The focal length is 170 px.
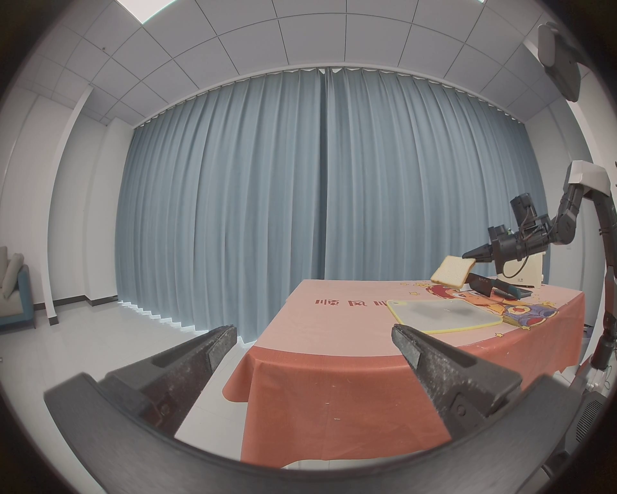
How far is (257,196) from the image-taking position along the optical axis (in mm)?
1358

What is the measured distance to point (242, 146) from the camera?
1.360m

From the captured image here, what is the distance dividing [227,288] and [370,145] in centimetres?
173.4

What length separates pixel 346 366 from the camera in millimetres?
188

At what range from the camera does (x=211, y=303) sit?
138.1 cm

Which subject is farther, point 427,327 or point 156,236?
point 156,236

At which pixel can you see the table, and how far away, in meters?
[360, 328], 0.296 meters

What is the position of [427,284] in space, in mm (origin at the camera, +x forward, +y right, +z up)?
(636, 523, -167)

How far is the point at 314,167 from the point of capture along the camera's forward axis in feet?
4.106

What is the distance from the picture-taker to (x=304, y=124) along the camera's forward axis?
4.227 ft

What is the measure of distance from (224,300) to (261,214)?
32.11 inches

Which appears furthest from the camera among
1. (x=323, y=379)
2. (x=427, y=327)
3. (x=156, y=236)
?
(x=156, y=236)

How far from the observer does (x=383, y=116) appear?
122.1 centimetres

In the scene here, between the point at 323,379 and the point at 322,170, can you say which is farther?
the point at 322,170

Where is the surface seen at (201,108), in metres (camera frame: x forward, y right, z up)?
(1.412, -1.282, 1.638)

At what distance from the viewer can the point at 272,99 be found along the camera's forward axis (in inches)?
51.75

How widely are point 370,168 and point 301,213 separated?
0.675 m

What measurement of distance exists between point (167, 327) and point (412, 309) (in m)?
2.169
